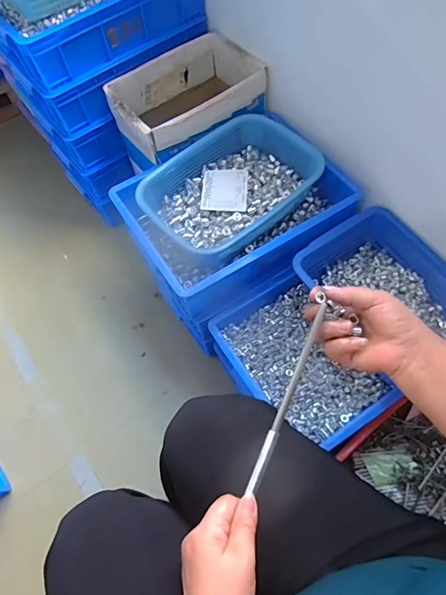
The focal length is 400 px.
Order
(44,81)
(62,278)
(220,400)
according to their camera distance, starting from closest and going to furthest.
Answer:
1. (220,400)
2. (44,81)
3. (62,278)

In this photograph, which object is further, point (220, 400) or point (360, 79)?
point (360, 79)

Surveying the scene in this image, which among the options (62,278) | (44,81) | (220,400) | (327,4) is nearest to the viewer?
(220,400)

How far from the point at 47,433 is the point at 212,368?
1.285 feet

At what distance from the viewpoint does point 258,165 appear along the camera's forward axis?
0.866 m

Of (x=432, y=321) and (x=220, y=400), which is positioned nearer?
(x=220, y=400)

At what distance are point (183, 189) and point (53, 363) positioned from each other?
1.687 feet

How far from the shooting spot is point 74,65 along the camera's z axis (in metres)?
0.800

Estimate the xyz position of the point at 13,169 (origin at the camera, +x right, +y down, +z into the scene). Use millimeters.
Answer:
(-699, -427, 1344)

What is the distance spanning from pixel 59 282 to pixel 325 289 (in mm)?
843

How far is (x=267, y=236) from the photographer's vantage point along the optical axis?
2.649 ft

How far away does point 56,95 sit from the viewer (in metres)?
0.816

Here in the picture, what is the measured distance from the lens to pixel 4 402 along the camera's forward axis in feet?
3.066

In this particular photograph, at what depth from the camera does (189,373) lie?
93.6 centimetres

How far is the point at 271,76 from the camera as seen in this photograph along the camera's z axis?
843mm

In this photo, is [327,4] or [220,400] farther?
[327,4]

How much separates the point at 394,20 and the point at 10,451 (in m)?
1.061

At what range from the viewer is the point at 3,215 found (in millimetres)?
1255

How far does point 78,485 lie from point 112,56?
35.29 inches

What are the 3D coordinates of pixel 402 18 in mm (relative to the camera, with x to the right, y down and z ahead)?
(246, -383, 553)

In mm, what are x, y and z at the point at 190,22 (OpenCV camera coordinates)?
(-73, -627, 919)

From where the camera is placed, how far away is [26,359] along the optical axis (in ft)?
3.193

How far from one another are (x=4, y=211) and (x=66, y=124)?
52.5 centimetres
